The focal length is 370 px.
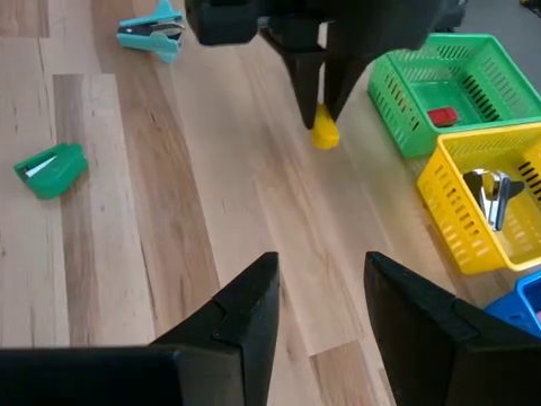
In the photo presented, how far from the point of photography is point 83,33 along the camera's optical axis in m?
0.316

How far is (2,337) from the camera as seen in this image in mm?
202

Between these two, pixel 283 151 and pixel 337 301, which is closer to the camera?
pixel 337 301

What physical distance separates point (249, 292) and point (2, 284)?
0.667 ft

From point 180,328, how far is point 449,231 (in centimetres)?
27.4

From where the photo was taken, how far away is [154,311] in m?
0.224

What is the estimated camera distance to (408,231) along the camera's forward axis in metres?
0.295

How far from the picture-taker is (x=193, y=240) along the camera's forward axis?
25.1cm

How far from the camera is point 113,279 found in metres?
0.228

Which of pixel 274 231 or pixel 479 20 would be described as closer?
pixel 274 231

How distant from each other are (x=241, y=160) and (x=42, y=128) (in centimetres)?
14.3

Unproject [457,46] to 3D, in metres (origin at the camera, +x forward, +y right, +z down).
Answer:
(0.362, 0.193, -0.161)

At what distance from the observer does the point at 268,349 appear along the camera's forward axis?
0.083 meters

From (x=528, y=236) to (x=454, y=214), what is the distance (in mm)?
108

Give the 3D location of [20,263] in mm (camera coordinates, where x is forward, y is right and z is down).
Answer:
(221, -146, 35)

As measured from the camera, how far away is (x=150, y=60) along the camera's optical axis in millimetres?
318

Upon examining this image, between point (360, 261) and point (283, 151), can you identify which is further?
point (283, 151)
